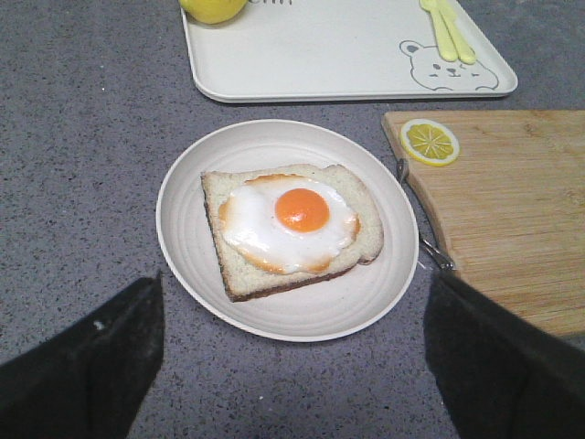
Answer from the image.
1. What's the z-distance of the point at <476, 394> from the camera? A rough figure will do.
approximately 9 centimetres
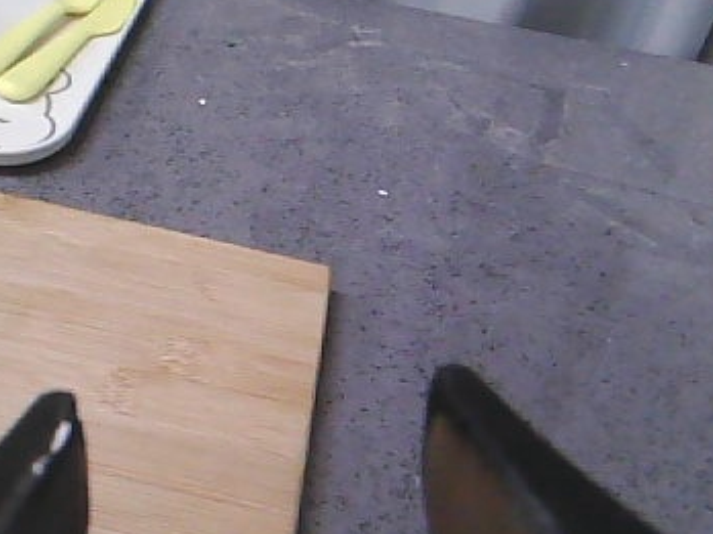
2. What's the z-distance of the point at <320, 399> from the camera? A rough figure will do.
approximately 40 centimetres
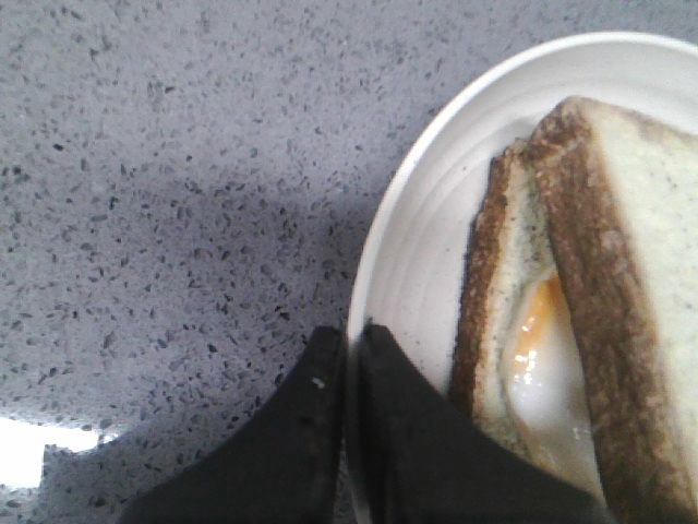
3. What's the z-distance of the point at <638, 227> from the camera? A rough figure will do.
approximately 12 centimetres
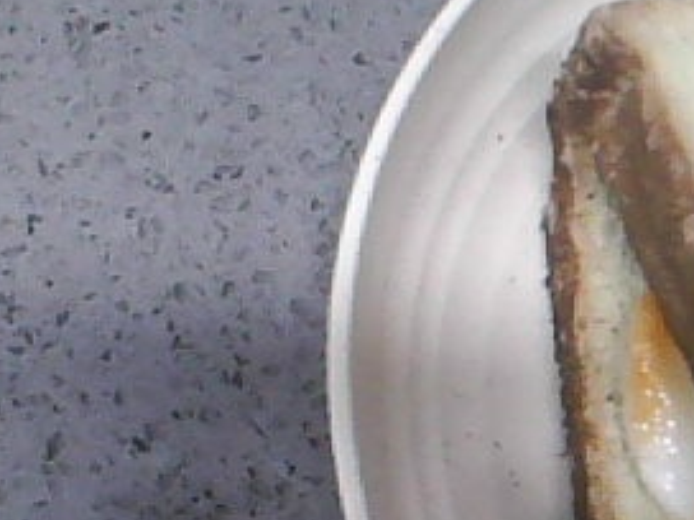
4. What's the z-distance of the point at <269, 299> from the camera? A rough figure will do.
approximately 20 centimetres
